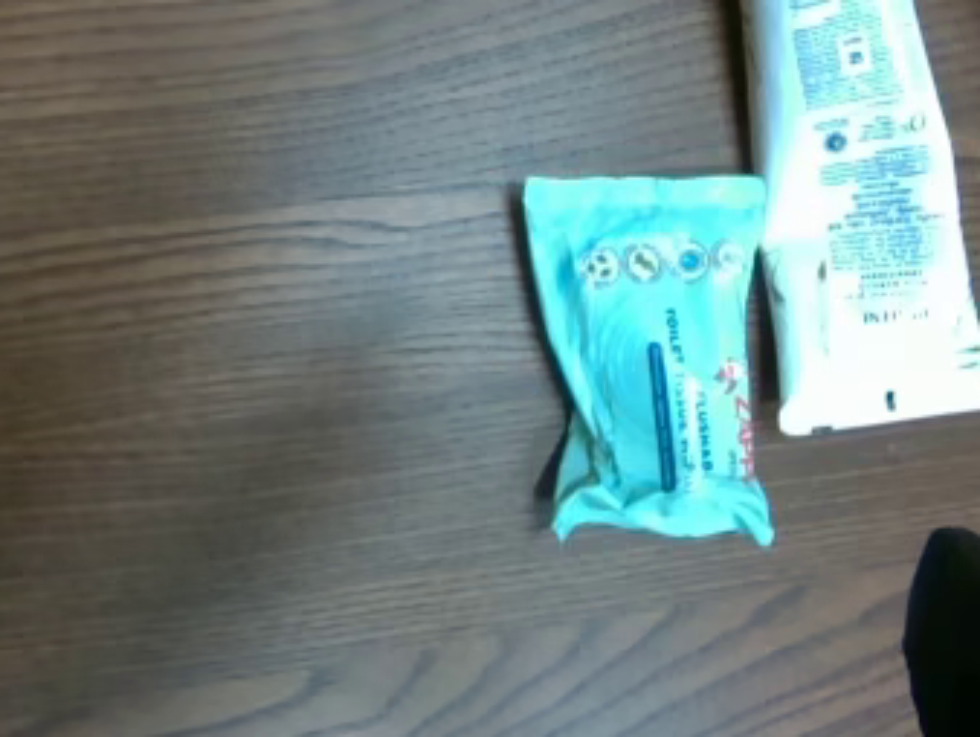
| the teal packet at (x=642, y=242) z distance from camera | 0.324 m |
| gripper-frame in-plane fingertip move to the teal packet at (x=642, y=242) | Right 0.083 m and down 0.069 m |
